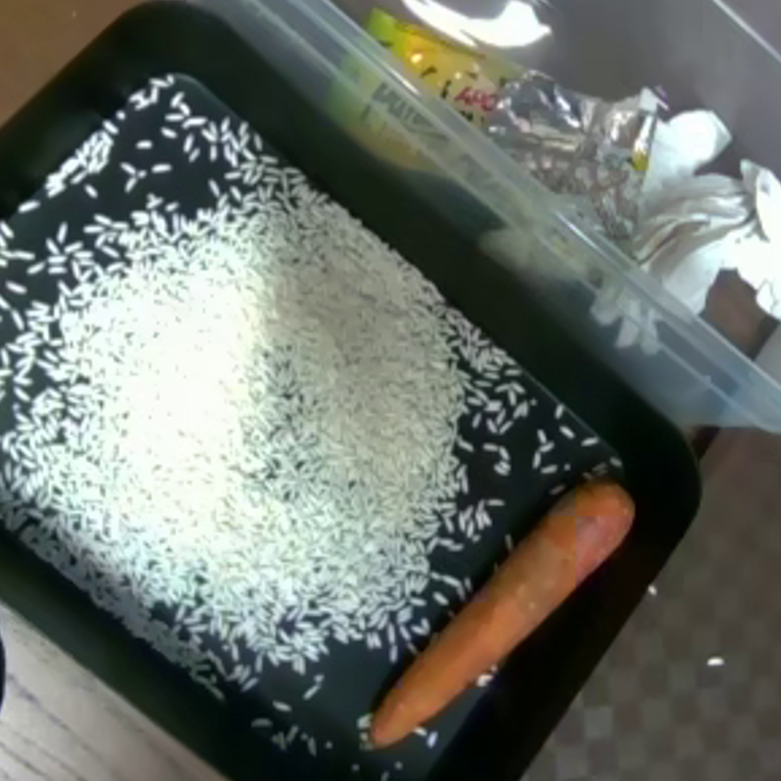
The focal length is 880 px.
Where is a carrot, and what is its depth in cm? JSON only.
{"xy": [509, 612], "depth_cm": 31.5}
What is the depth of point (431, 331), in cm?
34.6
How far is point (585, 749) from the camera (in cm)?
33.5
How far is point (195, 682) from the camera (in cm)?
30.6
